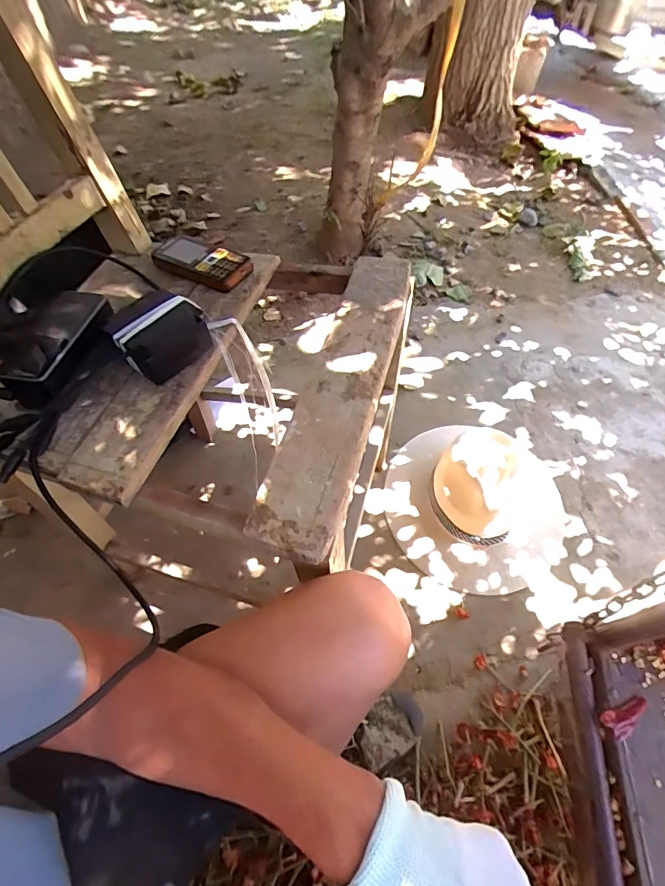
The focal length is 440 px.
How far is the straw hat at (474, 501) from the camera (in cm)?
79.5
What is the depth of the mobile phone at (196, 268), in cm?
56.0
